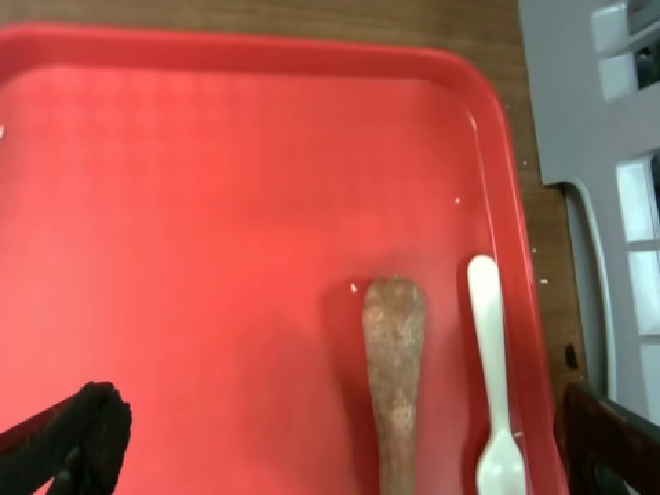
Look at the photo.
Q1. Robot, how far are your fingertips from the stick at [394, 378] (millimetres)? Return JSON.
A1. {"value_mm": 137}

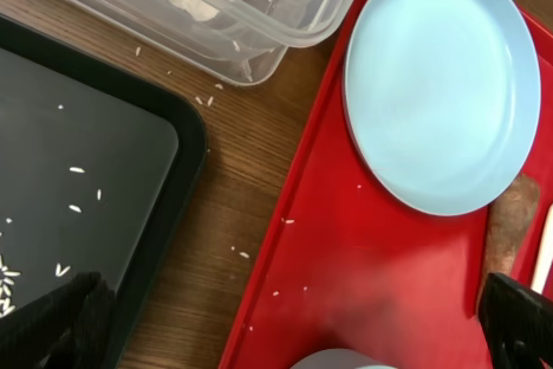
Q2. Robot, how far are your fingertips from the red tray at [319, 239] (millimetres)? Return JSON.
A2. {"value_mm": 170}

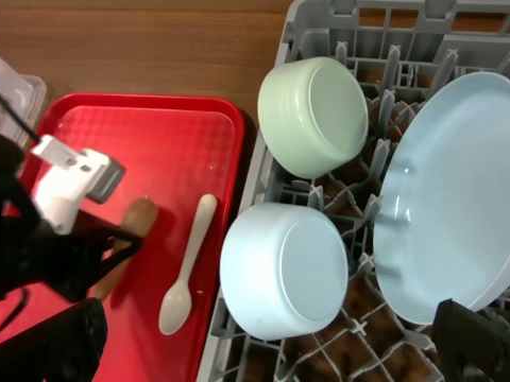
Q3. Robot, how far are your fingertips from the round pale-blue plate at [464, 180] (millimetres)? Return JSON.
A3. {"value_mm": 239}

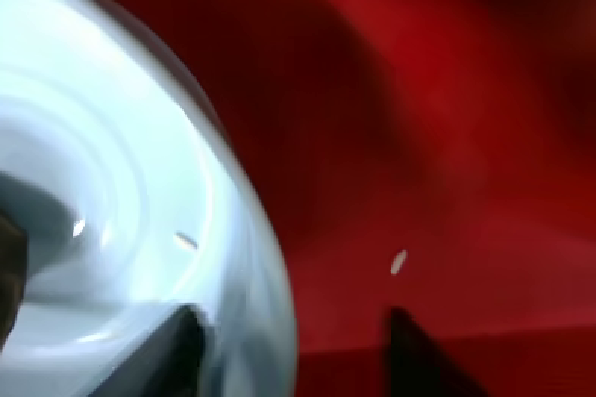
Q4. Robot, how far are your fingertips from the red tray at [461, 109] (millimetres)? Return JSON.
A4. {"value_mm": 58}

